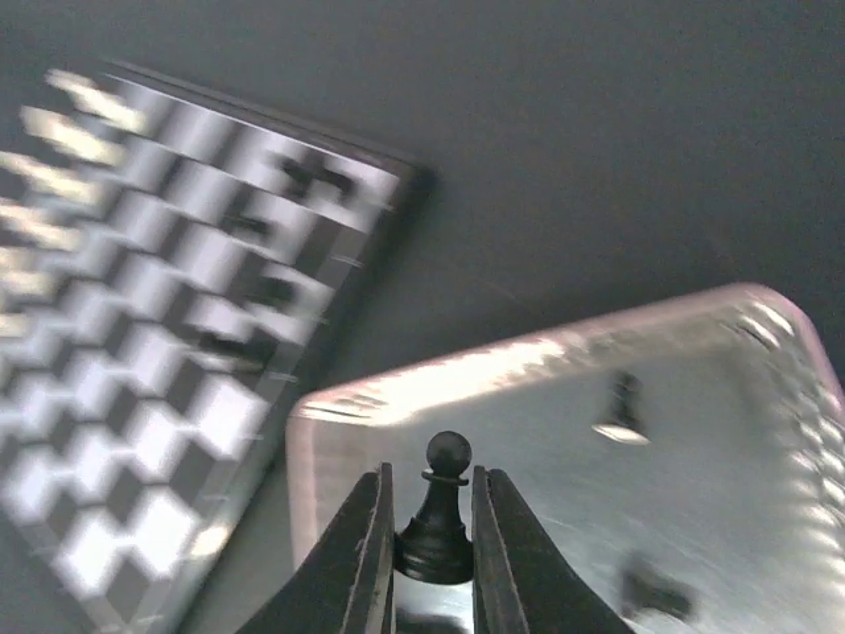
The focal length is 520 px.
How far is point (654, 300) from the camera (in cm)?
20.7
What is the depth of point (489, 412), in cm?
21.5
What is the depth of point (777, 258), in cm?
19.5
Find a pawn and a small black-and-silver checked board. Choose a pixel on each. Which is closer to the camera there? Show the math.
Pawn: pixel (432, 548), depth ≈ 8.6 cm
Small black-and-silver checked board: pixel (139, 439), depth ≈ 26.3 cm
Comparison: 8.6 < 26.3
Closer: pawn
